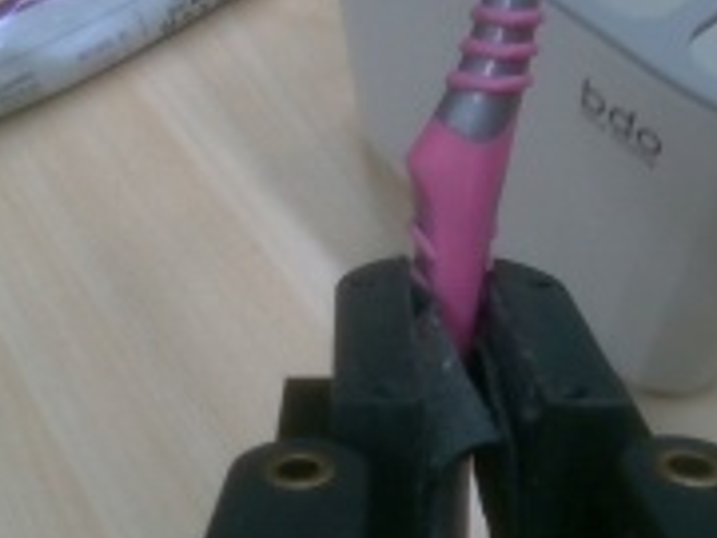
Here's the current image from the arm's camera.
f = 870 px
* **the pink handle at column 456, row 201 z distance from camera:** 8.2 centimeters.
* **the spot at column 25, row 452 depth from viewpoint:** 24.2 centimeters.
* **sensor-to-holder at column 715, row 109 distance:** 14.4 centimeters.
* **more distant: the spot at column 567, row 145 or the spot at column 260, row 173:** The spot at column 260, row 173.
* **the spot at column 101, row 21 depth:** 30.7 centimeters.
